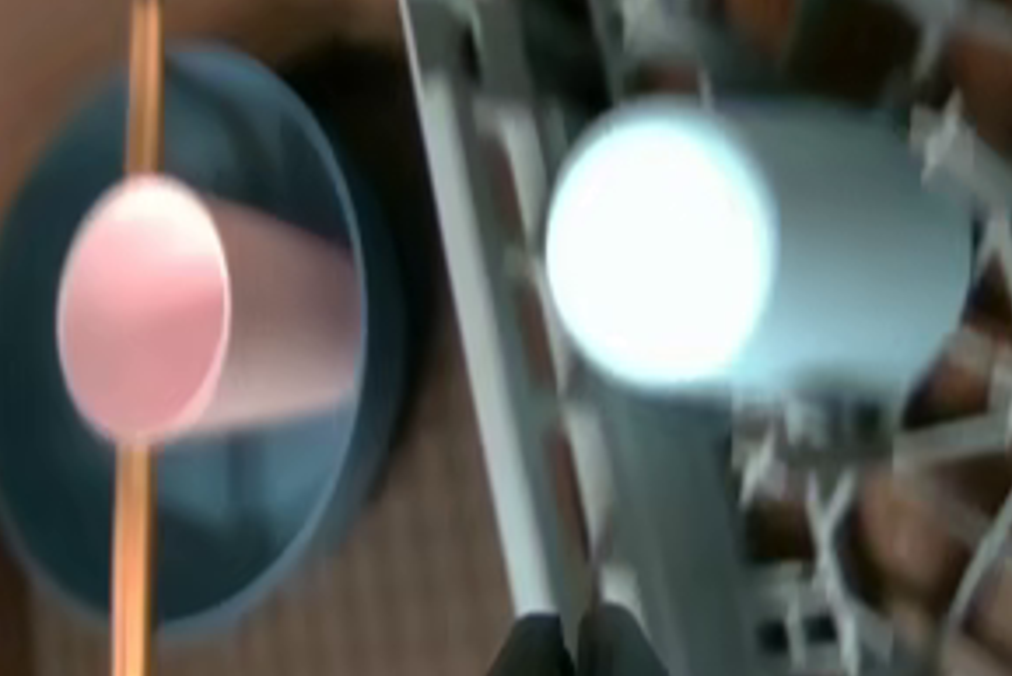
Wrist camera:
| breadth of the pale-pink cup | 9.2 centimetres |
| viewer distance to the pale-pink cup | 33.4 centimetres |
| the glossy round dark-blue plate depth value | 41.6 centimetres |
